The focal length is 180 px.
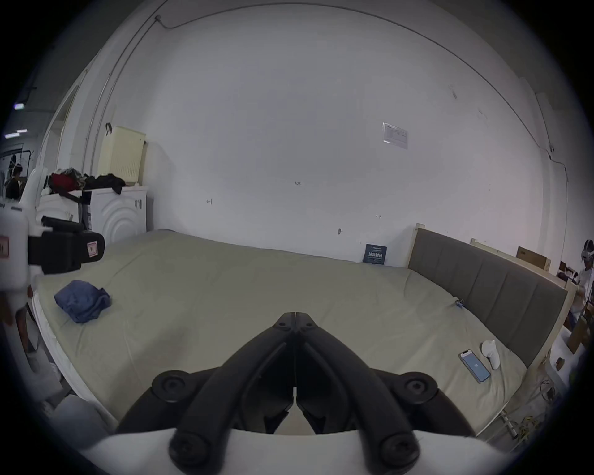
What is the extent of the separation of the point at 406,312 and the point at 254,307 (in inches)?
22.26

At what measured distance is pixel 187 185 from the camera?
1167 mm

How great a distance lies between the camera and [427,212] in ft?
3.760

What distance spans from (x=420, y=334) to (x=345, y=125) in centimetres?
127.0

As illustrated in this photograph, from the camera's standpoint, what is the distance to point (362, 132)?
1049 millimetres

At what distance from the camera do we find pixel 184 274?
621 millimetres

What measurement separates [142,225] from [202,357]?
4.453ft

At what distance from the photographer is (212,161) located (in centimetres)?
112.7

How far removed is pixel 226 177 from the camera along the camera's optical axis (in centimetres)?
115.0

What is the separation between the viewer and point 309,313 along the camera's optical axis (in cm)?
54.0

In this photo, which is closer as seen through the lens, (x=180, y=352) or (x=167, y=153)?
(x=180, y=352)

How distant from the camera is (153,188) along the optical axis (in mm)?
1176

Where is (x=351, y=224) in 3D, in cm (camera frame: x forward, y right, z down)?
(119.4, 38.0, -9.2)

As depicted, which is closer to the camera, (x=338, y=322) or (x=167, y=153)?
(x=338, y=322)

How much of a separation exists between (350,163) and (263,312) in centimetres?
106.0

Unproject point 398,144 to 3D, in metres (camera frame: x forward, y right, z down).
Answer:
(1.049, 0.758, -0.692)

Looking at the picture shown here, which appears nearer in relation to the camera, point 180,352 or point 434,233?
point 180,352

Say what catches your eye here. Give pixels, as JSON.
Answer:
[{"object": "shirt", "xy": [82, 304]}, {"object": "headboard", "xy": [483, 289]}, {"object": "phone", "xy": [475, 365]}]
